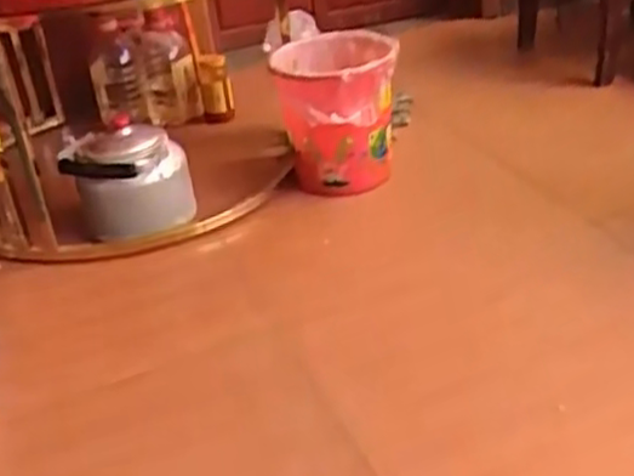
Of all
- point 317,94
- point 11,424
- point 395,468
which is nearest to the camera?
point 395,468

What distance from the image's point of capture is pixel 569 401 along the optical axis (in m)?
1.068

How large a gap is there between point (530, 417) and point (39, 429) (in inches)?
25.75

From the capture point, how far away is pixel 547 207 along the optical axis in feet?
4.477

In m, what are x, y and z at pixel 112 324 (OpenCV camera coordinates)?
(-0.330, 0.140, 1.358)

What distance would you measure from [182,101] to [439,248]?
3.076ft

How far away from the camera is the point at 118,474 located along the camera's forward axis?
3.489 ft

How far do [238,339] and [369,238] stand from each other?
0.271 meters

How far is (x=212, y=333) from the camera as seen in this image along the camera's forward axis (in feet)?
4.318

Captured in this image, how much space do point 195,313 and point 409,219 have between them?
37.6 cm

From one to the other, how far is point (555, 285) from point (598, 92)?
0.863m

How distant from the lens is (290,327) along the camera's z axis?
128.1 cm

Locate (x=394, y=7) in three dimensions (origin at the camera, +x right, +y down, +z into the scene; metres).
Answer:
(0.226, -0.670, 2.456)

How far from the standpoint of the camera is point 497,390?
110.5 cm

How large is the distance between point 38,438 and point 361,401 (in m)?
0.437

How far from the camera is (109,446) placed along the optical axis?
109.4 centimetres

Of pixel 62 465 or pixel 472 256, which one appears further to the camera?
pixel 472 256

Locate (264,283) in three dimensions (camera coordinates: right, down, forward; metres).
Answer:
(-0.083, 0.072, 1.342)

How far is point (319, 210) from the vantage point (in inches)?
61.15

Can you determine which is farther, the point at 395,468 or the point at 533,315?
the point at 533,315

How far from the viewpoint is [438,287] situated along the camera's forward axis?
1.270 metres

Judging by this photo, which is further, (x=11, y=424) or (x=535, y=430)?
(x=11, y=424)

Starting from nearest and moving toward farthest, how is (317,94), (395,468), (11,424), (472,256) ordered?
(395,468) < (11,424) < (472,256) < (317,94)
